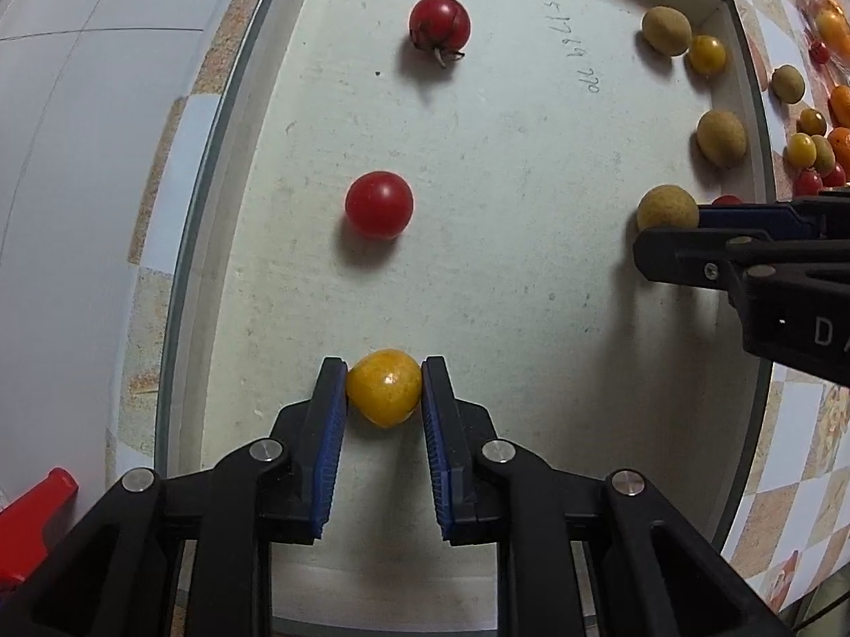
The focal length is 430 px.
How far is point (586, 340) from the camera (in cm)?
13.7
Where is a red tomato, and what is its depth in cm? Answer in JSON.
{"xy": [380, 199], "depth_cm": 11.7}
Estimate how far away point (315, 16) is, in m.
0.142
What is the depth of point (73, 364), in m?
0.650
